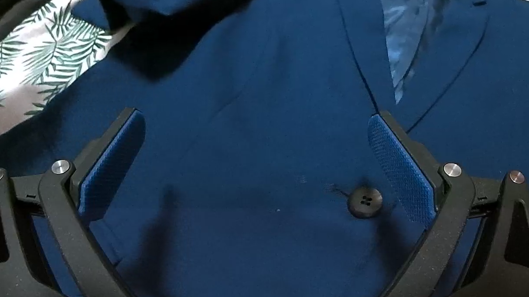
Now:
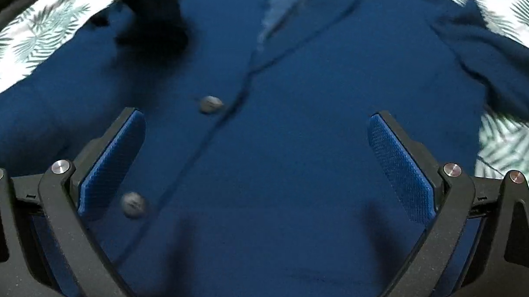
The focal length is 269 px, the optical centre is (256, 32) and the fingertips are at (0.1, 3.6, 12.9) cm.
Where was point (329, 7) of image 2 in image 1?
[464, 37]
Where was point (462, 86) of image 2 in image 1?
out of view
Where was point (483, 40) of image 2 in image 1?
out of view
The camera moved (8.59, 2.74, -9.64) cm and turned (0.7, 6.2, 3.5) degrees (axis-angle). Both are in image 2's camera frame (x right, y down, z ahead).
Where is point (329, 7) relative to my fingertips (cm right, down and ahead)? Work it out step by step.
Match in image 1: (464, 37)
Lens distortion: too large to triangulate
Depth by eye: about 32.6 cm
Right of the camera: about 9.2 cm
Down from the camera: about -3.1 cm
From the fingertips = (right, down, depth) - fingertips = (9.2, -3.1, 32.6) - (0.1, 3.6, 12.9) = (9.1, -6.7, 19.7) cm
Between the fingers? no
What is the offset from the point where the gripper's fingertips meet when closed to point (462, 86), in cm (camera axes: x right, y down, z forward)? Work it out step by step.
Match in image 1: out of view, so can't triangulate
Depth by eye: about 18.1 cm
Right of the camera: about 18.1 cm
Down from the camera: about 4.7 cm
From the fingertips = (right, down, depth) - fingertips = (18.1, 4.7, 18.1) - (0.1, 3.6, 12.9) = (18.0, 1.1, 5.2) cm
Between the fingers? no
